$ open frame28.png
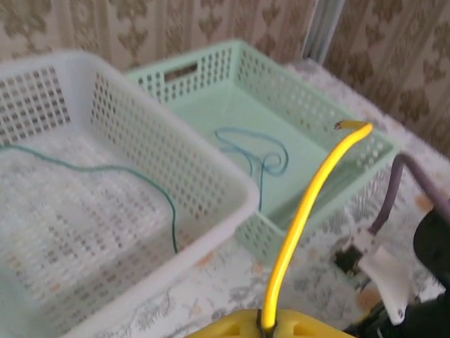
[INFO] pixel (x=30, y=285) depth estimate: 408 mm
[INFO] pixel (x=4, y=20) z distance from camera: 486 mm
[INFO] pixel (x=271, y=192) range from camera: 546 mm
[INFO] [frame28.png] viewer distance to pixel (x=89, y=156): 543 mm
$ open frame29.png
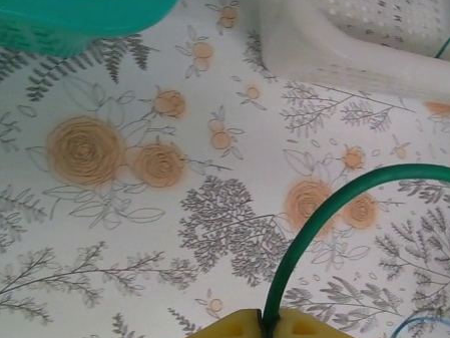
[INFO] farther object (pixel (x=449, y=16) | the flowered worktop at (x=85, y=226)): Pixel (x=449, y=16)
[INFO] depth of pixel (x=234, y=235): 244 mm
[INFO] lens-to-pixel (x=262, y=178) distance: 258 mm
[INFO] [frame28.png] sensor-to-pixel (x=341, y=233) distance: 513 mm
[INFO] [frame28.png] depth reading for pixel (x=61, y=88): 545 mm
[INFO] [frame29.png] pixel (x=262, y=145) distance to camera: 263 mm
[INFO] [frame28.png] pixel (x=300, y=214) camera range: 82 mm
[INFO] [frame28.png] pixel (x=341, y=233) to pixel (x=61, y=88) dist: 422 mm
